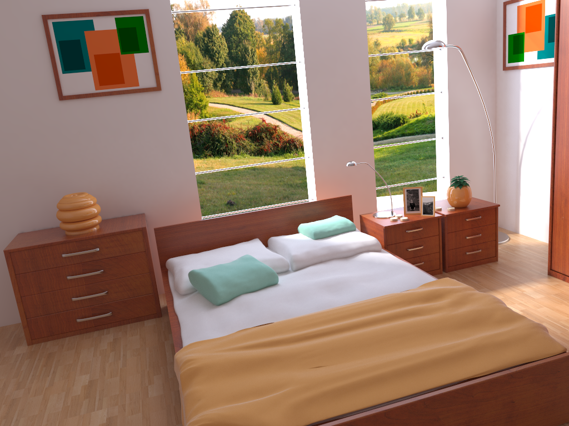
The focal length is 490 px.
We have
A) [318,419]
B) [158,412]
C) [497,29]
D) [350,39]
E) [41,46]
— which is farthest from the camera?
[497,29]

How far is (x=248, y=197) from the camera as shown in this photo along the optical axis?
19.1ft

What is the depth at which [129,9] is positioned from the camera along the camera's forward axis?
125 inches

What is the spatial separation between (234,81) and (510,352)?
439 cm

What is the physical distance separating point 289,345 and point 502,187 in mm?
2946

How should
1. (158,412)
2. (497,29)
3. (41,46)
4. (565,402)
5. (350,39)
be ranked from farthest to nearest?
(497,29)
(350,39)
(41,46)
(158,412)
(565,402)

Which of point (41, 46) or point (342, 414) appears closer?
point (342, 414)

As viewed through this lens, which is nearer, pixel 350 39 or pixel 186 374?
pixel 186 374

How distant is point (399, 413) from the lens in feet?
5.45

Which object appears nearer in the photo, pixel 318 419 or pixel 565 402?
pixel 318 419

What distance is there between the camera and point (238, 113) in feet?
18.3

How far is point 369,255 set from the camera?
3.02m

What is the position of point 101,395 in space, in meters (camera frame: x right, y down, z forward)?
(-0.90, 0.90, 2.42)

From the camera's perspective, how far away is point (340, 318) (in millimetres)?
2220

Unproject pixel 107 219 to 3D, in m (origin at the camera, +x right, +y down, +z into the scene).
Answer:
(-1.22, 0.04, 3.39)

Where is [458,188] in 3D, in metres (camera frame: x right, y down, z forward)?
(1.21, -0.17, 3.43)

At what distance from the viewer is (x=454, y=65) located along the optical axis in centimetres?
393

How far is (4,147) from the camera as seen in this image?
10.3 feet

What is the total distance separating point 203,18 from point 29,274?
3453 millimetres

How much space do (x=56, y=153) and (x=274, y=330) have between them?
201 cm

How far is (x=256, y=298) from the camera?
2.57 metres

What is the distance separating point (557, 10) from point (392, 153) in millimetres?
3129

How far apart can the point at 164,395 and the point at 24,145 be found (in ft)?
6.16
